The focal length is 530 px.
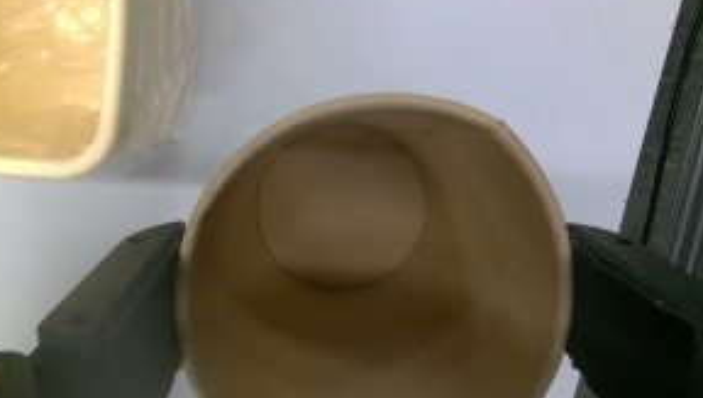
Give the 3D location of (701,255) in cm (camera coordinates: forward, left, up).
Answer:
(118.4, -76.0, -12.4)

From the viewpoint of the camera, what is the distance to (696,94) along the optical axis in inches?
43.65

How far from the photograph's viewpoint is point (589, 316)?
8.9cm

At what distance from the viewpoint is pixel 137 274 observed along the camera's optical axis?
75 millimetres

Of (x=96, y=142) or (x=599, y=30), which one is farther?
(x=599, y=30)

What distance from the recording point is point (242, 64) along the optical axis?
0.361 metres

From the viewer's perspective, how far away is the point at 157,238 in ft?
0.288

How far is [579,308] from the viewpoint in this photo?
0.091 m

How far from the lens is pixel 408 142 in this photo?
0.501 feet

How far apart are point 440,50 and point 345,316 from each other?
10.29 inches

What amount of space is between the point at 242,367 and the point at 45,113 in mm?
299

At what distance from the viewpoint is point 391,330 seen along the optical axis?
0.456 feet

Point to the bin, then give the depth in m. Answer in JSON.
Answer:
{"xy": [111, 89], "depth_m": 0.213}

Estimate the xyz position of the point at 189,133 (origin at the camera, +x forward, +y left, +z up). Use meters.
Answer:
(0.368, 0.114, 0.046)

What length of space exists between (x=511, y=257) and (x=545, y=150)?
0.319 meters

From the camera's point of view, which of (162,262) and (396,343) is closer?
(162,262)

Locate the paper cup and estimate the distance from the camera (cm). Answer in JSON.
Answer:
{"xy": [374, 296], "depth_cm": 16.5}

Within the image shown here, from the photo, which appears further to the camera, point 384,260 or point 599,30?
point 599,30

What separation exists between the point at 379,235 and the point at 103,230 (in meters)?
0.281
